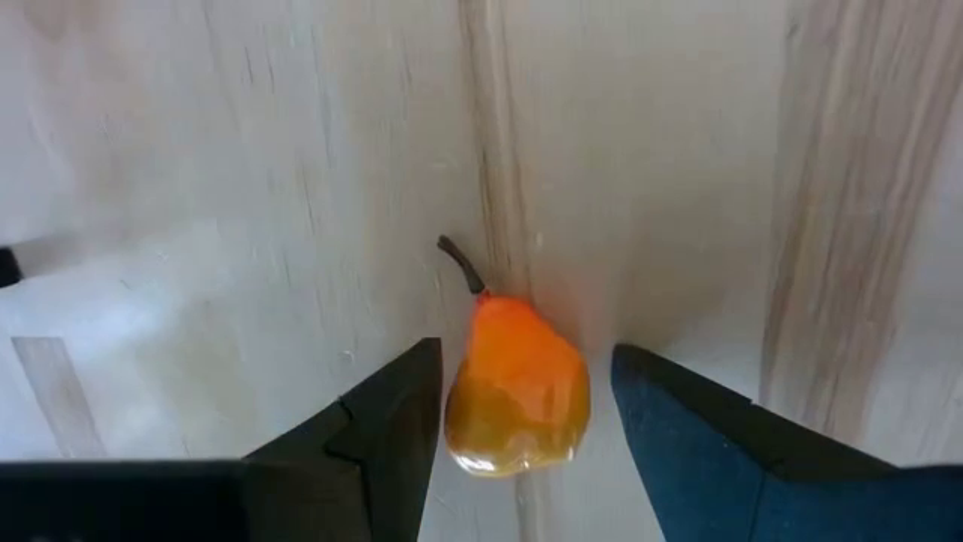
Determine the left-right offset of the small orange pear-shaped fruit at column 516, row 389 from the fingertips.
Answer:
0.4cm left
